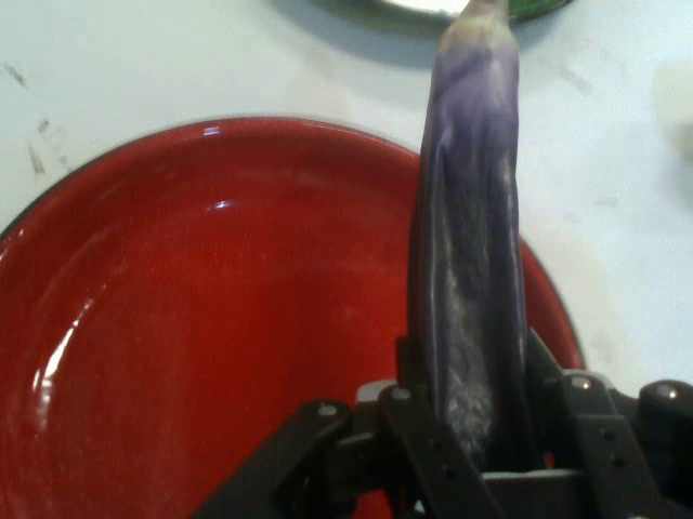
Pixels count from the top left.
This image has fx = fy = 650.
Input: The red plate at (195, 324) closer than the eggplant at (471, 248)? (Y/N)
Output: N.
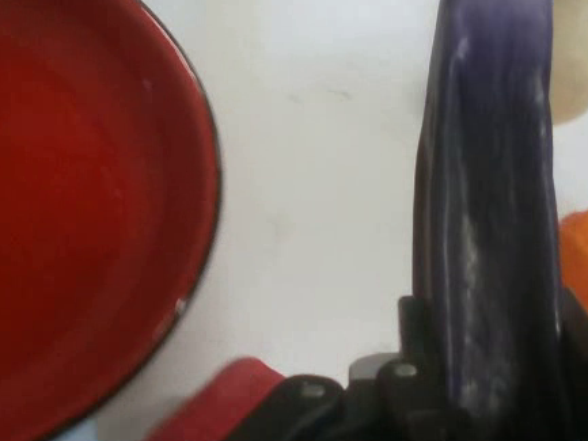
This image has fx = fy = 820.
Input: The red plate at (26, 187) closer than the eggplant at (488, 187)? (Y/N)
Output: N.
